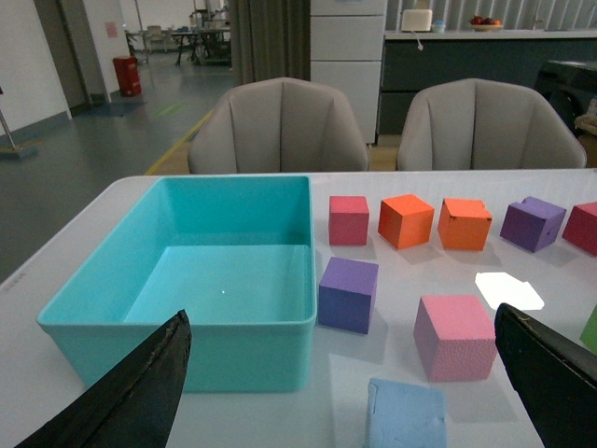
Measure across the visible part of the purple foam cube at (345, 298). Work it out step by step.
Real size ≈ 7.9 cm
Edges: (341, 328), (352, 260)
Size in the image = √((352 - 341)² + (328 - 260)²) = 69 px
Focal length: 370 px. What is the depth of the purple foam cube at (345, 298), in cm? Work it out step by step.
Depth = focal length · real size / size in the image = 370 · 7.9 / 69 = 42.4 cm
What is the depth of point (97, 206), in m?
0.72
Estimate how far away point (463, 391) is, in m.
0.36
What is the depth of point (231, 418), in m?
0.34
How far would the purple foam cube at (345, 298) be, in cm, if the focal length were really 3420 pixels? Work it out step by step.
Depth = focal length · real size / size in the image = 3420 · 7.9 / 69 = 391.6 cm
